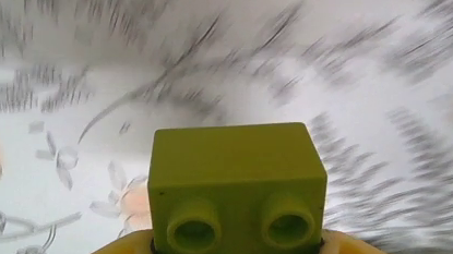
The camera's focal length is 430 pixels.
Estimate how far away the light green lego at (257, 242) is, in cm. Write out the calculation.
Actual size: about 3.2 cm
Edges: (154, 242), (320, 242)
Size in pixels = 320 - 154 = 166 px
Distance = focal length * actual size / size in pixels = 430 * 3.2 / 166 = 8.3 cm
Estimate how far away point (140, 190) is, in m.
0.156
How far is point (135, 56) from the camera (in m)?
0.141
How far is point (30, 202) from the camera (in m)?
0.154
